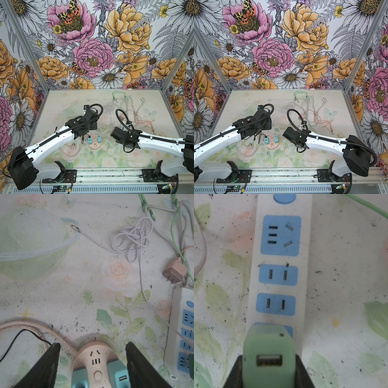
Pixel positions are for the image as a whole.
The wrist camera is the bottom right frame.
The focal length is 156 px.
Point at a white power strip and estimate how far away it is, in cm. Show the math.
Pixel: (283, 236)
Edges: (253, 252), (308, 257)
Span in the image = √((308 − 253)² + (257 − 252)²) = 55 px
Real span ≈ 4.9 cm
Depth = focal length × real span ÷ span in the image = 156 × 4.9 ÷ 55 = 13.9 cm
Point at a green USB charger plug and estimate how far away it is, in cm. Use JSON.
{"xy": [268, 352], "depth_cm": 7.5}
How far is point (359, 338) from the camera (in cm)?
15.1
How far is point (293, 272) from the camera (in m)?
0.135
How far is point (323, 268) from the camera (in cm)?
16.0
